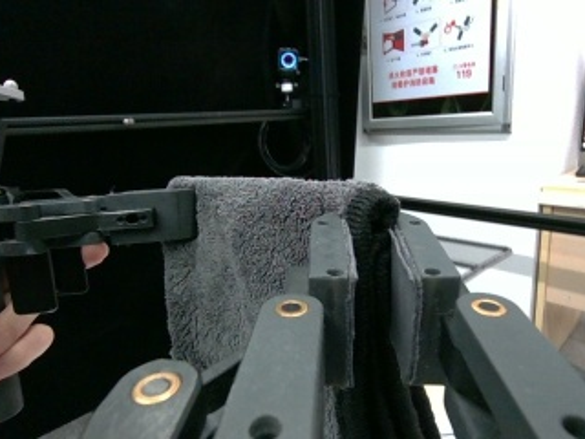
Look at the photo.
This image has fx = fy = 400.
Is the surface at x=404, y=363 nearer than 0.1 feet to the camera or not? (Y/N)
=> N
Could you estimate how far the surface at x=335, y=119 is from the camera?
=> ~5.0 feet
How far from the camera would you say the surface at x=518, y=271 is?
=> ~4.4 feet
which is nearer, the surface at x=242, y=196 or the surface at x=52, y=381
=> the surface at x=242, y=196
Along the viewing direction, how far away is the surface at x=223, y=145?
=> ~4.7 feet
